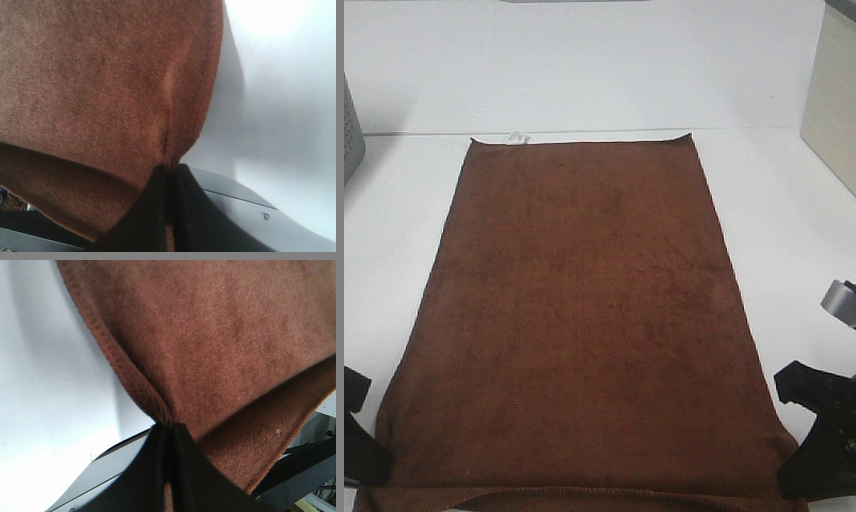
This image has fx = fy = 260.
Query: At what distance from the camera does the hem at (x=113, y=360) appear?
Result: 128mm
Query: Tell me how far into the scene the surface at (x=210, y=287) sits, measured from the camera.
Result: 173mm
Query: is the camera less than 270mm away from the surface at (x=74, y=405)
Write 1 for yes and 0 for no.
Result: 1
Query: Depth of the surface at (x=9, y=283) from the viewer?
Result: 112mm
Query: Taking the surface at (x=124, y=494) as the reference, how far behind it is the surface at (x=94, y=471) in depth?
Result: 97mm
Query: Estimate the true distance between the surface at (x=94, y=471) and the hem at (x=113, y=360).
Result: 78mm
